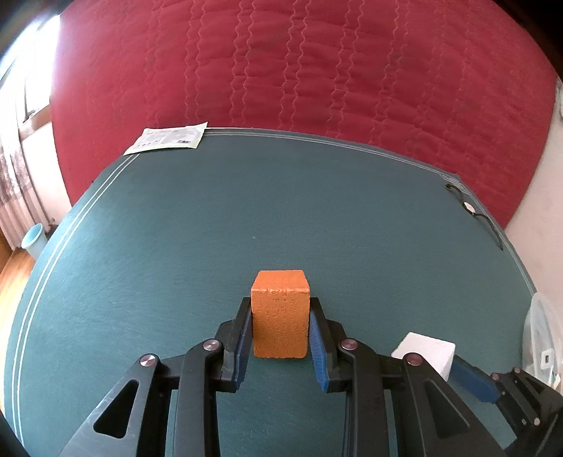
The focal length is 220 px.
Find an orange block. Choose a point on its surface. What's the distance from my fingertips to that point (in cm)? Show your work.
Where the fingertips would meet: pixel (282, 304), depth ≈ 13.1 cm
Orange block: pixel (280, 294), depth ≈ 10.3 cm
Ahead = object depth - fingertip depth = 10.3 - 13.1 = -2.8 cm
Right of the fingertips ≈ -0.1 cm
Down from the fingertips ≈ -1.2 cm
Straight-line distance = √(ahead² + right² + down²) = √((-2.8)² + (-0.1)² + (-1.2)²) = 3.0 cm
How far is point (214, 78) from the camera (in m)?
0.31
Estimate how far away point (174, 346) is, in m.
0.12
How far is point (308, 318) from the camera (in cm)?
10.5
